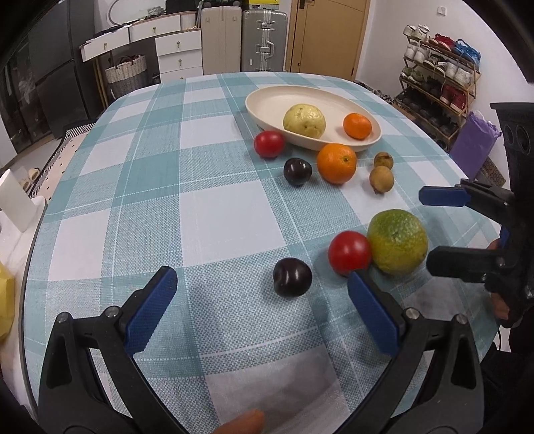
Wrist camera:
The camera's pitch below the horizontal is 53°.
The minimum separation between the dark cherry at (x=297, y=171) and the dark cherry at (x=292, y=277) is 8.0 cm.
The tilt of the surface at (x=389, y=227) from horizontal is 43°.
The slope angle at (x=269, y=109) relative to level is 11°.
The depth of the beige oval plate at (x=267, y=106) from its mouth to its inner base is 2.5 cm.
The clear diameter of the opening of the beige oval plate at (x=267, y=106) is 19.2 cm.
